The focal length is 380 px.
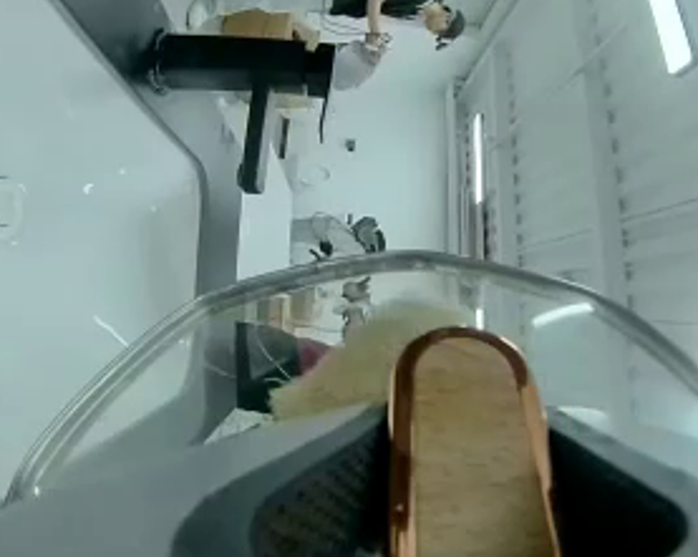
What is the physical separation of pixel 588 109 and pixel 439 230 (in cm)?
242.1

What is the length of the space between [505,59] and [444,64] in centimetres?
81.8

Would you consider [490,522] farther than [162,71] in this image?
No

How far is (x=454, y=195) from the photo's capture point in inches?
172.11

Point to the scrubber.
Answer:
[333, 361]

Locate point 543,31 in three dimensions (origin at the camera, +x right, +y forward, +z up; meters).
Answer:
(1.863, 2.993, 2.534)

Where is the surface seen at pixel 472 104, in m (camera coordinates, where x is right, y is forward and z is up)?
(1.471, 4.244, 2.186)

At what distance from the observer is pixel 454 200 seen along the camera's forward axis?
14.379 ft

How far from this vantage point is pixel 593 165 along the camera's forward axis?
222.4 cm

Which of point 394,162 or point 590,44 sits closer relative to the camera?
point 590,44

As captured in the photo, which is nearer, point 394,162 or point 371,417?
point 371,417

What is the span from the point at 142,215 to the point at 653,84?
9.076 ft

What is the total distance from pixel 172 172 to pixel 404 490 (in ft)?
1.614

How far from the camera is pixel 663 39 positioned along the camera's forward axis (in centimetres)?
127.3

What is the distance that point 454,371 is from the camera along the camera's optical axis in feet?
0.337

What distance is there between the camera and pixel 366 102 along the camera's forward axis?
438.4cm

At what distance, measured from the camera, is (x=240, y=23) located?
2.298 meters

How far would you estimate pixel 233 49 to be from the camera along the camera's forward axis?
0.328 meters
